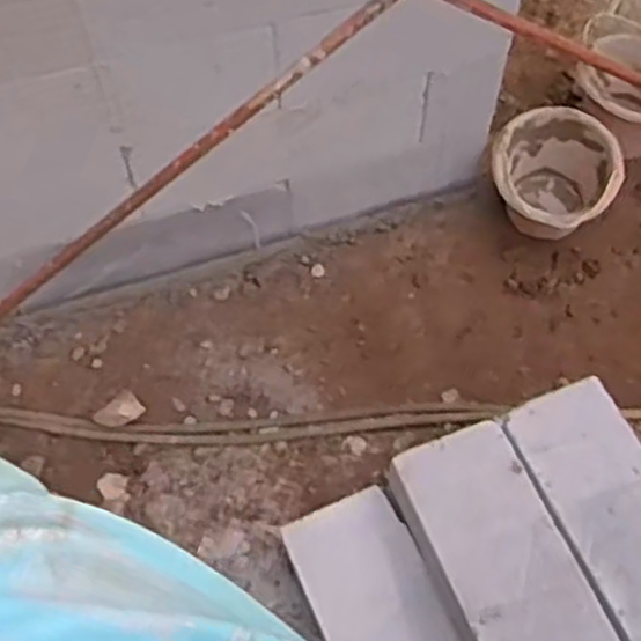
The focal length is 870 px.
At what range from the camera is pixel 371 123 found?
69.99 inches

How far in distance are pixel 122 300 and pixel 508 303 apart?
33.13 inches

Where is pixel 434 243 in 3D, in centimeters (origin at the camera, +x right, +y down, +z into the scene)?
(26.5, -17.8, 201.2)

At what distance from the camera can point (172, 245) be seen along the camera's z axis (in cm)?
187.3

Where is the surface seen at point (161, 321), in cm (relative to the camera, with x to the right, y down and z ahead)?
(-33.8, 0.3, 191.7)

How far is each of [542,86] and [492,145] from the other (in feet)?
1.64

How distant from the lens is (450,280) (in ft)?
6.41

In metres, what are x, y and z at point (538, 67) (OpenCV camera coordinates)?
(0.584, -0.676, 2.314)

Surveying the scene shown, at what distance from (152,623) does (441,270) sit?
71.47 inches

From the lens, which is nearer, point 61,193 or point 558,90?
point 61,193

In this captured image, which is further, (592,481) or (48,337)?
(48,337)

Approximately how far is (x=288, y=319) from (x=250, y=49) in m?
0.59

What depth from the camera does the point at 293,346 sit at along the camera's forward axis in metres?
1.85

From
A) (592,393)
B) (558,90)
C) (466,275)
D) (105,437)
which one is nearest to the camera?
(592,393)

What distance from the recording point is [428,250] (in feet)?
6.57

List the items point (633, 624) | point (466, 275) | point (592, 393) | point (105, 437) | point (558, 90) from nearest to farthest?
1. point (633, 624)
2. point (592, 393)
3. point (105, 437)
4. point (466, 275)
5. point (558, 90)

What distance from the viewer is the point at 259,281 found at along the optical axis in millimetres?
1963

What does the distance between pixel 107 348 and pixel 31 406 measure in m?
0.19

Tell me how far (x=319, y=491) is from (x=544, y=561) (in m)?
0.52

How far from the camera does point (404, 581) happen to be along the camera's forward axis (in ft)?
4.57

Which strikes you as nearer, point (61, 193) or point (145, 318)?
point (61, 193)

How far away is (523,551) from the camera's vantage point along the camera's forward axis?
1331 mm

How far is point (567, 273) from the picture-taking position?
195.4cm
